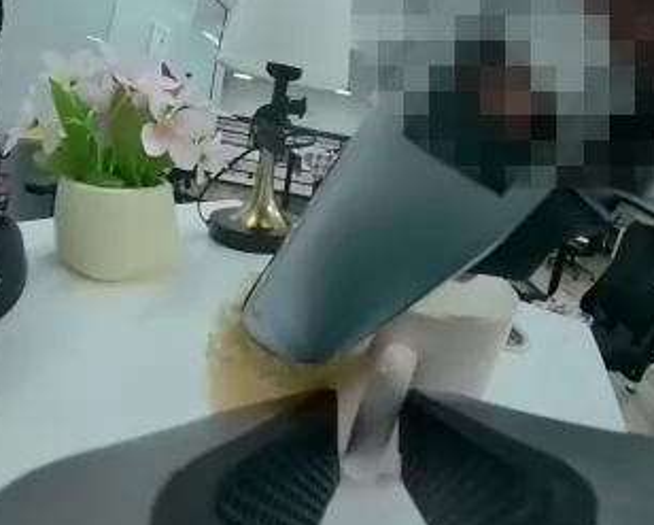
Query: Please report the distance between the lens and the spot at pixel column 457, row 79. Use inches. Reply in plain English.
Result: Maybe 1.9 inches.
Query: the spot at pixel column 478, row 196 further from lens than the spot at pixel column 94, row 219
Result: No
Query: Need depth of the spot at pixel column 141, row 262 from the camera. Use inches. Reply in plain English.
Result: About 10.5 inches.
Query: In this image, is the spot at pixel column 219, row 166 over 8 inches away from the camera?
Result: Yes
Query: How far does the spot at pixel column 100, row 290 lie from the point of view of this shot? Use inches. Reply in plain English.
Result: I'd say 9.3 inches.
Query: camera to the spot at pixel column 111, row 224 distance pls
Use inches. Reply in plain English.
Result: Somewhere near 9.4 inches.
